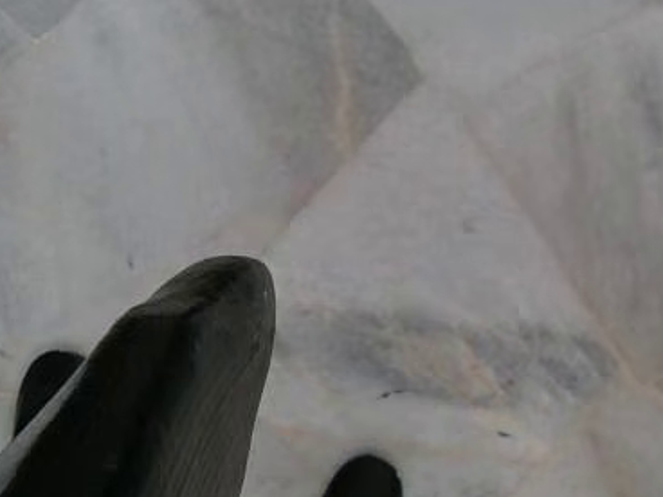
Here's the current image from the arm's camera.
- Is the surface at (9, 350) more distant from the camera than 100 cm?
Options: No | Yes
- No
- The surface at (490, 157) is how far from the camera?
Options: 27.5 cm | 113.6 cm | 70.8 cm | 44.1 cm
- 70.8 cm
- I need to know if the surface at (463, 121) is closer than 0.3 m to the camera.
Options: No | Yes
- No
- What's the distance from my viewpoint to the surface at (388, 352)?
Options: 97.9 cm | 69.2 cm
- 69.2 cm
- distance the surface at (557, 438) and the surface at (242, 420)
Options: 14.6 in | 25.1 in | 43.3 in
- 25.1 in
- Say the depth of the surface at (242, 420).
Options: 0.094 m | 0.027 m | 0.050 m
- 0.094 m
